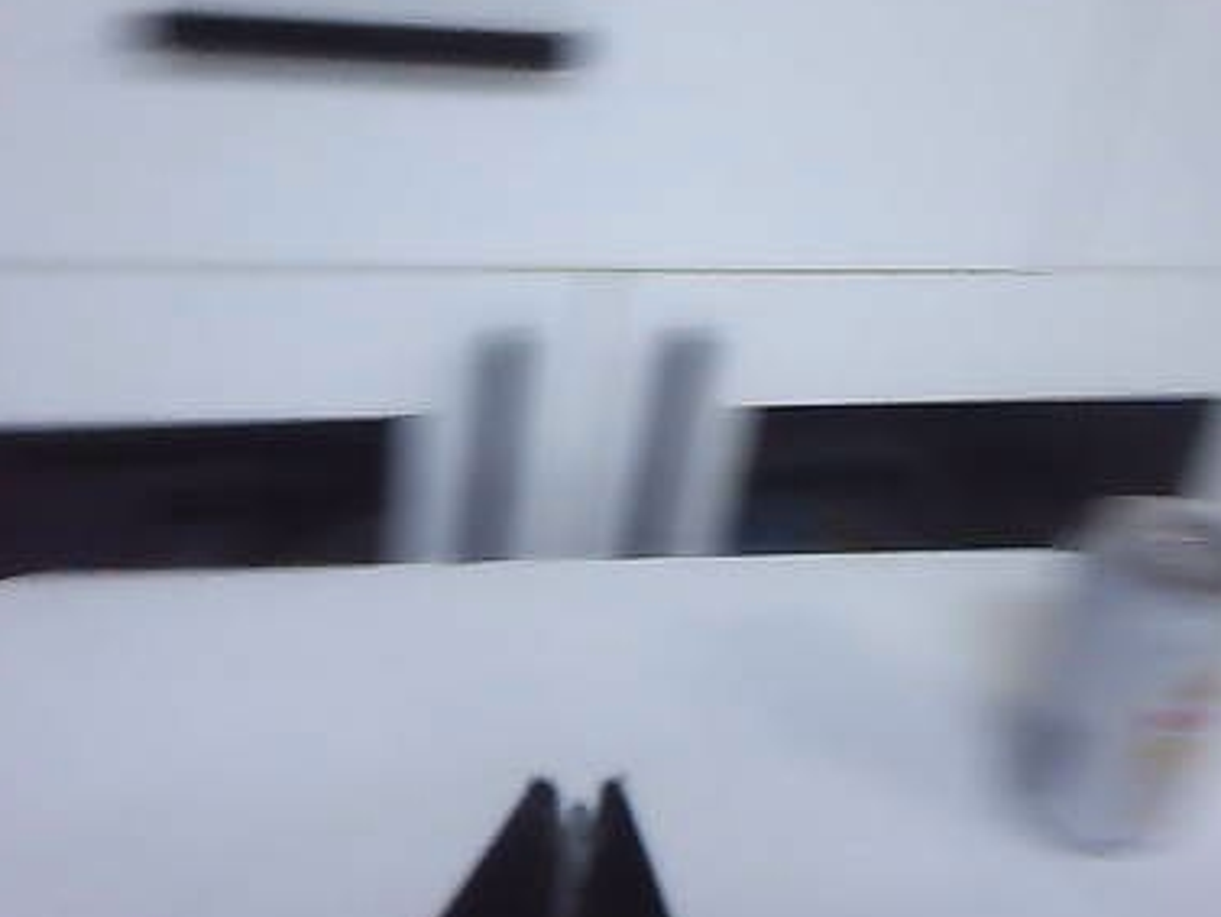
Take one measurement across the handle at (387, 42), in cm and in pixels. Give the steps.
Actual span ~ 14.8 cm
Edge pixels: (143, 30), (573, 52)
Span in the image = sqrt((573 - 143)**2 + (52 - 30)**2) = 431 px
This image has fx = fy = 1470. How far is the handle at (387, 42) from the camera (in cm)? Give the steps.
Distance from the camera = focal length * actual span / span in the image = 1470 * 14.8 / 431 = 50.5 cm
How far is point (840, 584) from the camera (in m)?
0.63
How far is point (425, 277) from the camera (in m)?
0.58
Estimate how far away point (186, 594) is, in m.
0.57
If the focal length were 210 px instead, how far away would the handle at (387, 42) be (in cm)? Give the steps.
Distance from the camera = focal length * actual span / span in the image = 210 * 14.8 / 431 = 7.2 cm
